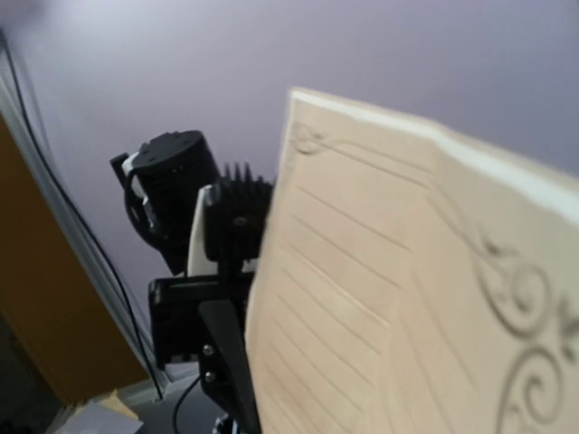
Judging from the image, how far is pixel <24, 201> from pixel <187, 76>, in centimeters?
Approximately 95 centimeters.
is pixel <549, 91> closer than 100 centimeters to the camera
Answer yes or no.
Yes
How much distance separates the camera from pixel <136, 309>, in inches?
33 inches from the camera.
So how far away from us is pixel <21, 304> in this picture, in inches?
Close to 57 inches.
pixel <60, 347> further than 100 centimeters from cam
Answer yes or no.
Yes
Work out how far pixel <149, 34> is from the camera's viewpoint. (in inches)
About 28 inches.
